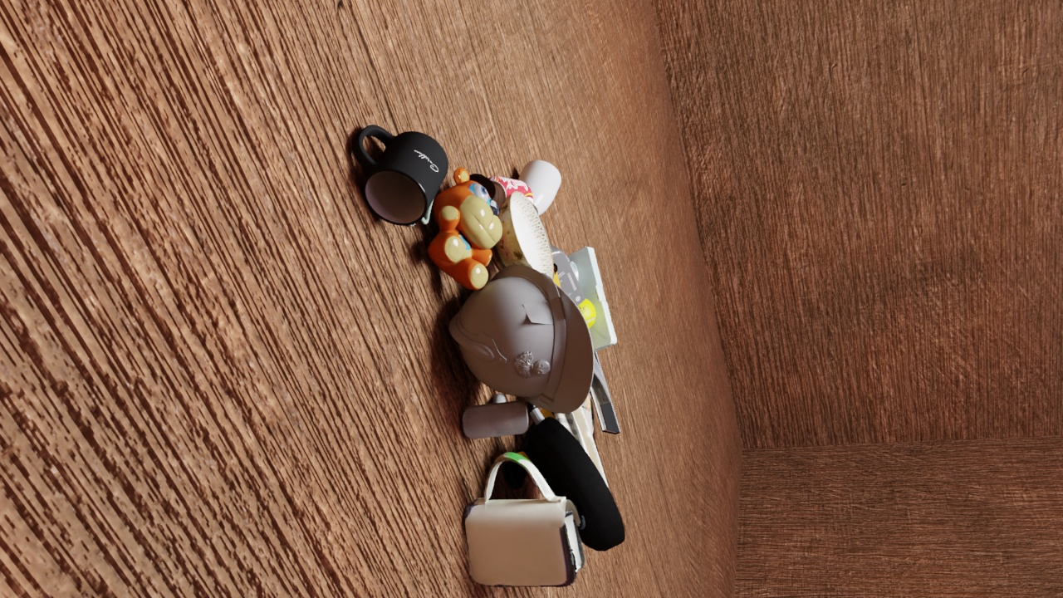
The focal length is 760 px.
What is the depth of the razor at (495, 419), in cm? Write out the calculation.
Edge pixels: (461, 419), (528, 412)
Real span parallel to the image plane: about 9.6 cm
Apparent span = sqrt((528 - 461)^2 + (419 - 412)^2) = 67 px
Distance = focal length * real span / apparent span = 760 * 9.6 / 67 = 108.9 cm
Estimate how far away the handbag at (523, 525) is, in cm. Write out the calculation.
Edge pixels: (520, 454), (520, 586)
Real span parallel to the image plane: about 17.6 cm
Apparent span = 586 - 454 = 132 px
Distance = focal length * real span / apparent span = 760 * 17.6 / 132 = 101.3 cm
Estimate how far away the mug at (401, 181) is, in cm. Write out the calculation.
Edge pixels: (404, 131), (404, 225)
Real span parallel to the image plane: about 11.0 cm
Apparent span = 225 - 131 = 94 px
Distance = focal length * real span / apparent span = 760 * 11.0 / 94 = 88.9 cm
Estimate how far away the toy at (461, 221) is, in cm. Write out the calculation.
Edge pixels: (479, 182), (451, 277)
Real span parallel to the image plane: about 13.3 cm
Apparent span = sqrt((479 - 451)^2 + (277 - 182)^2) = 99 px
Distance = focal length * real span / apparent span = 760 * 13.3 / 99 = 102.1 cm
